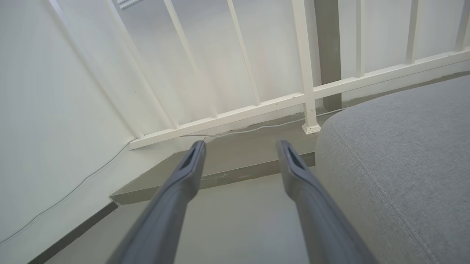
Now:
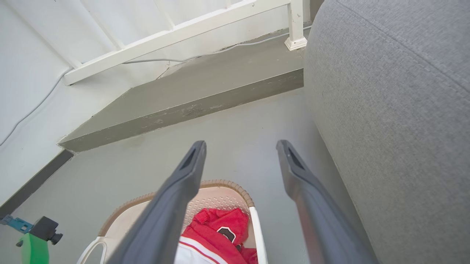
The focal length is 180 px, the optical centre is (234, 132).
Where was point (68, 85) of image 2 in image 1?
[130, 150]
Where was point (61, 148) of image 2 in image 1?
[110, 200]
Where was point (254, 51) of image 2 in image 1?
[276, 132]
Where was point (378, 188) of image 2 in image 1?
out of view
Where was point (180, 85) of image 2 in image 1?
[215, 156]
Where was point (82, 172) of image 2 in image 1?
[124, 225]
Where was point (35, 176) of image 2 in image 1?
[84, 223]
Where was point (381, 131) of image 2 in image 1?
[357, 224]
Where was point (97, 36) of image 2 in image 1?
[158, 115]
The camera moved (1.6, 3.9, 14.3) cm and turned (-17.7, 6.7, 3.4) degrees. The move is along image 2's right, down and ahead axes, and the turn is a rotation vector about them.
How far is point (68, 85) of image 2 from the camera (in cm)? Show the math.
Match in image 1: (130, 150)
Lens distortion: too large to triangulate
Estimated depth ≈ 65.1 cm
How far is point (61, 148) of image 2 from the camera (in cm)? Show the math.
Match in image 1: (110, 200)
Lens distortion: too large to triangulate
Estimated depth ≈ 71.8 cm
